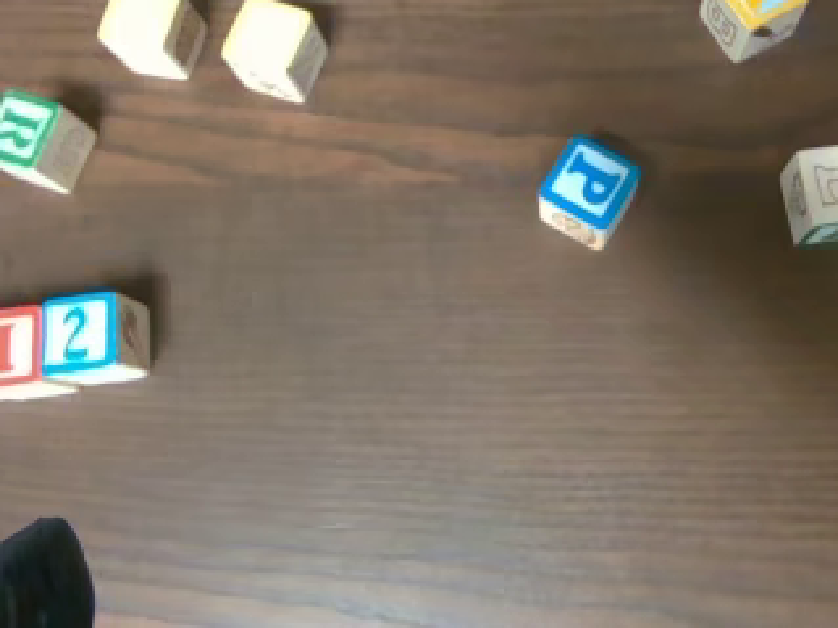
<question>Is the cube @ (589, 190)'s width under 1.9 in? Return a boolean.</question>
<answer>True</answer>
